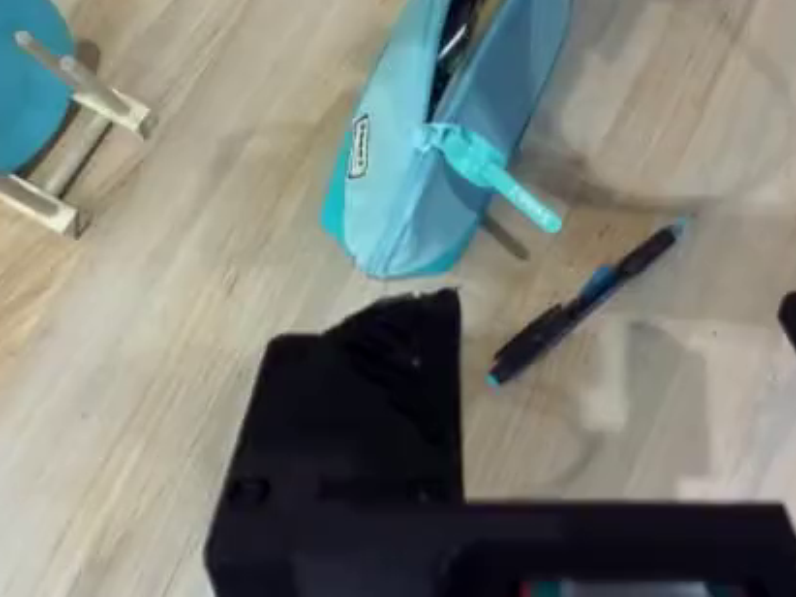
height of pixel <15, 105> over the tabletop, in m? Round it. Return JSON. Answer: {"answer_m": 0.04}
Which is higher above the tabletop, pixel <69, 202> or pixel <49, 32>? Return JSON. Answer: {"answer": "pixel <49, 32>"}
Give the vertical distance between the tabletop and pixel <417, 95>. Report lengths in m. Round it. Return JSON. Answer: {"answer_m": 0.10}
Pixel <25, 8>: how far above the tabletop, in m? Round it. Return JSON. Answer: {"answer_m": 0.07}
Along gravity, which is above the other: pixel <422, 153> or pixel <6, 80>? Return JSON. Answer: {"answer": "pixel <422, 153>"}
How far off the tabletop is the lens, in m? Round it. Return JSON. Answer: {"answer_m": 0.39}
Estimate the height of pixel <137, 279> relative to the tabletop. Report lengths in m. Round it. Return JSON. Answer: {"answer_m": 0.00}
